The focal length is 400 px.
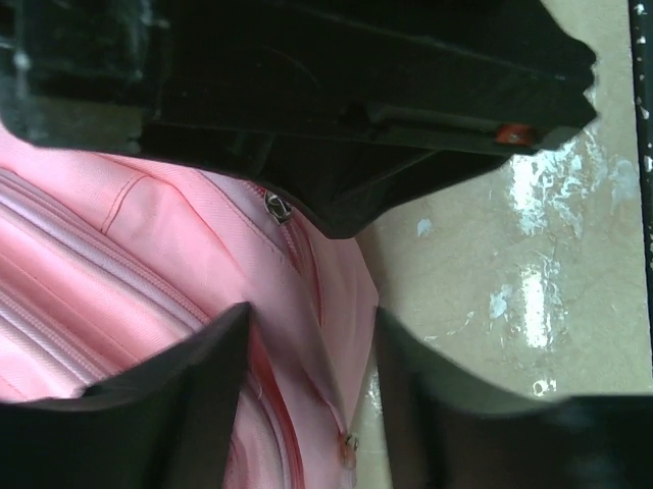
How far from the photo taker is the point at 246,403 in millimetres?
131

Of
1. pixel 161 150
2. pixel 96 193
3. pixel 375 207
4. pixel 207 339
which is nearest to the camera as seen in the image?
pixel 161 150

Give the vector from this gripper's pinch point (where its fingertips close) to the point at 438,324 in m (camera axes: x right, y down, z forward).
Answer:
(0.069, 0.020, 0.083)

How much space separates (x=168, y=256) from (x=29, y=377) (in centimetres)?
6.5

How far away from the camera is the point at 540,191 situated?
8.18 inches

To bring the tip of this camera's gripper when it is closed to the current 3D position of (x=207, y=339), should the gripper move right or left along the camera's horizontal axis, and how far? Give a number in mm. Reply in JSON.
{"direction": "left", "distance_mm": 25}

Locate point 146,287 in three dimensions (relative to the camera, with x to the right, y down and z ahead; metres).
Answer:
(-0.068, 0.015, 0.144)

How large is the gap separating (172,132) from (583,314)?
226mm

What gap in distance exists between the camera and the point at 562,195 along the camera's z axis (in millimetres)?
206

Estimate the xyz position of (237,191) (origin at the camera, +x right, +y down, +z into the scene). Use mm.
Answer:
(-32, -19, 134)

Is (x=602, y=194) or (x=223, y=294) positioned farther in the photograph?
(x=602, y=194)

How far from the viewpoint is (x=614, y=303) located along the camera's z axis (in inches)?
8.16

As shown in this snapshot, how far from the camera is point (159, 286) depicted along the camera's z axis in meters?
0.145

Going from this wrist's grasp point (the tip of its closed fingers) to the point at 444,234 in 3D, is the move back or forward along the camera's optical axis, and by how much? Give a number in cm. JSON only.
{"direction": "forward", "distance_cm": 7.4}

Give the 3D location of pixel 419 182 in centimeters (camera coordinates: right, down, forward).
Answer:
(2.5, -1.9, 11.7)

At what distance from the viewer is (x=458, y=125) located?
71mm

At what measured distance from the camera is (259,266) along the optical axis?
0.135 meters

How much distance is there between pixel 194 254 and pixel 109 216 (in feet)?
0.128

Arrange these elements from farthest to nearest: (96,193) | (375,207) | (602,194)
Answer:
(602,194)
(96,193)
(375,207)

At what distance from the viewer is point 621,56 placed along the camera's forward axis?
0.625ft

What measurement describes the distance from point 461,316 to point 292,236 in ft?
0.432

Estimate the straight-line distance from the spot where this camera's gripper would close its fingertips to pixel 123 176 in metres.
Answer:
0.092

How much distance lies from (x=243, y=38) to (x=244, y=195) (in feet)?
0.313

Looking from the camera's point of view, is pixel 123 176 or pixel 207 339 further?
pixel 123 176

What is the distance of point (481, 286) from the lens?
0.222 m

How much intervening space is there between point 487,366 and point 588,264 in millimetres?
78
